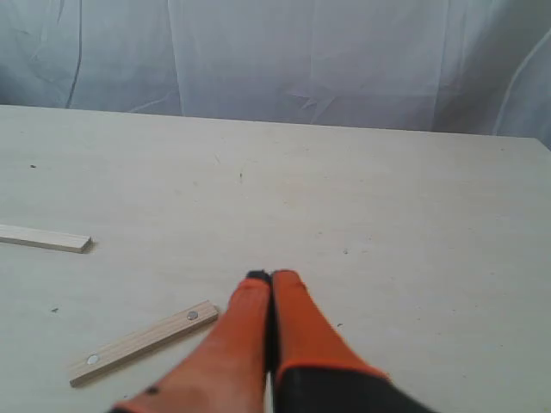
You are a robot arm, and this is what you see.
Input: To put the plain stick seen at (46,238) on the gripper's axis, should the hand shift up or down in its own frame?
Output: Down.
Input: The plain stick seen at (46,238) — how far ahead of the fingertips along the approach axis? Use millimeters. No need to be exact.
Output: ~266 mm.
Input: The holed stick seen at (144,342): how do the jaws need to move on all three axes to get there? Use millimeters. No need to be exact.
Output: 95 mm to the left, 148 mm down, 159 mm forward.
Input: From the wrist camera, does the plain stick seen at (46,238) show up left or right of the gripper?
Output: Left.
